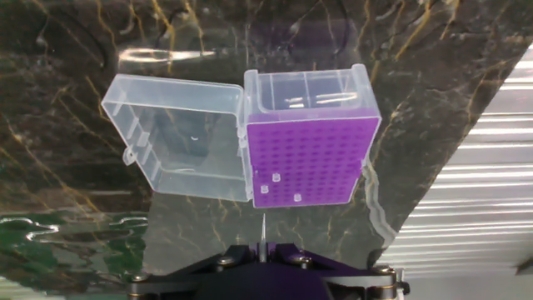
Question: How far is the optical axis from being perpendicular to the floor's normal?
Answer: approximately 33°

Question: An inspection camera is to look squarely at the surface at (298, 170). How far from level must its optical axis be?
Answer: approximately 90°

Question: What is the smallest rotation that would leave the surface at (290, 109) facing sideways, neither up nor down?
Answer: approximately 12°

